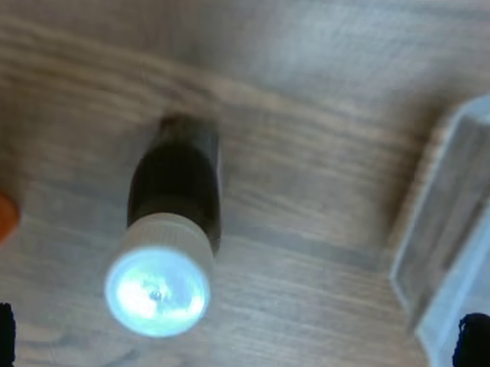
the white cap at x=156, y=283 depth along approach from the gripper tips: 1.0 inches.
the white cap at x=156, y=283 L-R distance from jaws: 0.8 inches left.
